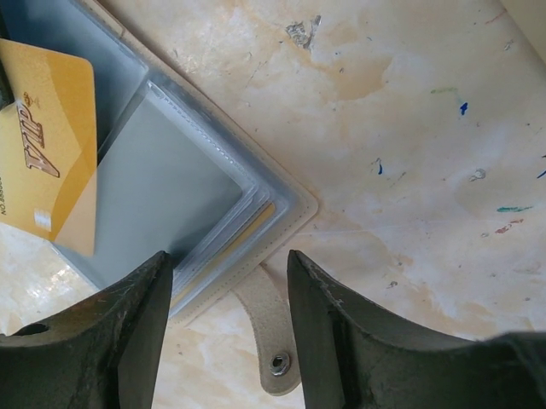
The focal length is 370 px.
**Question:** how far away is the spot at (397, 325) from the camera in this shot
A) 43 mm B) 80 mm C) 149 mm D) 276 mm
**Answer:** B)

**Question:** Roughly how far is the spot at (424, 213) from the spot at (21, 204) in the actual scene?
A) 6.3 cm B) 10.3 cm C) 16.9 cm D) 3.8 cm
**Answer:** C)

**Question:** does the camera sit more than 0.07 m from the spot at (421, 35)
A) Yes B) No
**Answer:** A)

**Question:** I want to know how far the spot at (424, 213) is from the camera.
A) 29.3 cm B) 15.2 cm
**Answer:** B)

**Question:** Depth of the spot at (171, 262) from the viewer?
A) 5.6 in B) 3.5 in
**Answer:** A)

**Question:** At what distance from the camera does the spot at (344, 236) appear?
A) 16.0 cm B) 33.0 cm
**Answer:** A)

